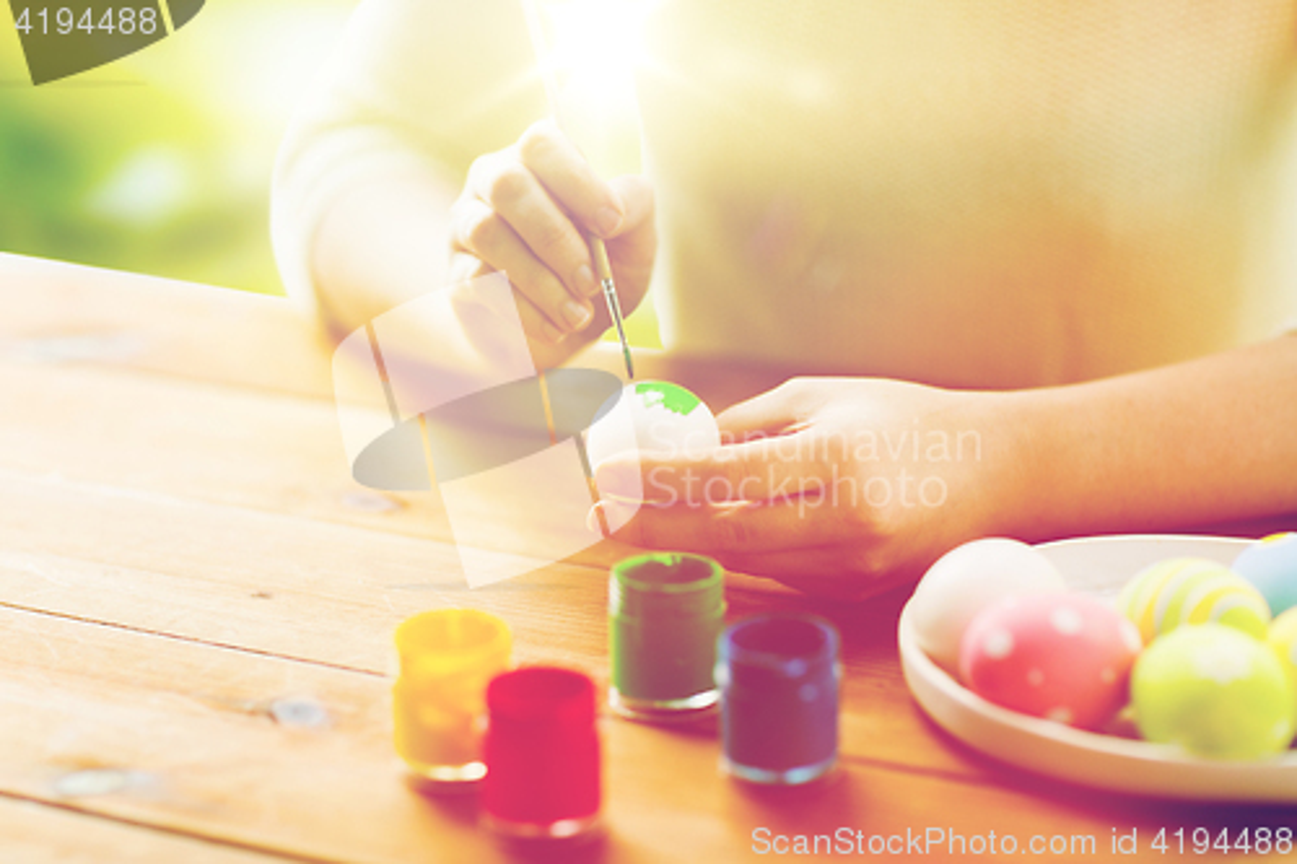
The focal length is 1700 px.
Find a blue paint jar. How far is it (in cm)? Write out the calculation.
Pixel: (779, 699)
Opposite edges: (776, 784), (782, 613)
Apparent size = sqrt((782 - 776)^2 + (784 - 613)^2) = 171 px
Actual size ≈ 5.1 cm
Depth = focal length * actual size / apparent size = 1700 * 5.1 / 171 = 50.7 cm
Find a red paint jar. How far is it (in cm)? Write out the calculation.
Pixel: (540, 753)
Opposite edges: (540, 668), (543, 836)
Apparent size = sqrt((543 - 540)^2 + (836 - 668)^2) = 168 px
Actual size ≈ 4.8 cm
Depth = focal length * actual size / apparent size = 1700 * 4.8 / 168 = 48.6 cm
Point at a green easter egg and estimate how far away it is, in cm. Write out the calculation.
Pixel: (1191, 598)
Opposite edges: (1121, 595), (1267, 605)
Apparent size = sqrt((1267 - 1121)^2 + (605 - 595)^2) = 146 px
Actual size ≈ 4.7 cm
Depth = focal length * actual size / apparent size = 1700 * 4.7 / 146 = 54.7 cm
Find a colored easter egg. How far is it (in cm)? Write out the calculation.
Pixel: (1051, 657)
Opposite edges: (963, 647), (1129, 668)
Apparent size = sqrt((1129 - 963)^2 + (668 - 647)^2) = 167 px
Actual size ≈ 5.1 cm
Depth = focal length * actual size / apparent size = 1700 * 5.1 / 167 = 51.9 cm
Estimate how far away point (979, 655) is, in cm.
52.9
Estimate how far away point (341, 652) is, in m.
0.607
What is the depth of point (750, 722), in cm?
51.2
